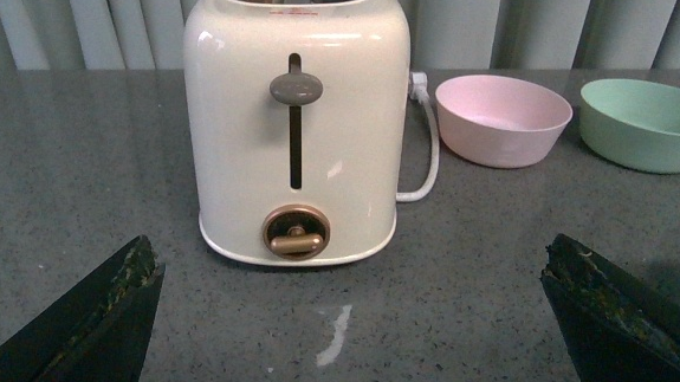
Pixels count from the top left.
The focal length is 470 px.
<question>What's the depth of the toaster in this frame?</question>
<answer>21 cm</answer>
<question>does the gripper need to shift right to line up with the green bowl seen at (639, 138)
True or false?</question>
<answer>True</answer>
<question>How much farther forward along the approach axis is the green bowl than the fingertips?</question>
<answer>26 cm</answer>
<question>In order to align with the toaster, should the arm translate left or right?</question>
<answer>Left</answer>
